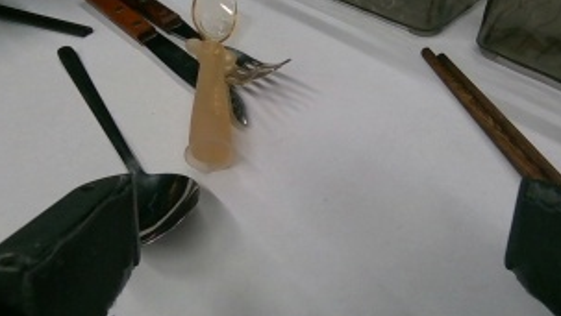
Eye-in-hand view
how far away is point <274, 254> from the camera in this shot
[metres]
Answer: 0.146m
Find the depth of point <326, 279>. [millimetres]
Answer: 137mm
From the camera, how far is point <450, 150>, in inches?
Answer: 6.5in
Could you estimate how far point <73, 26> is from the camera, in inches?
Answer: 10.8in
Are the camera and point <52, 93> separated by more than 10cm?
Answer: Yes
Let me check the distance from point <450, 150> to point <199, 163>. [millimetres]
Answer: 105mm
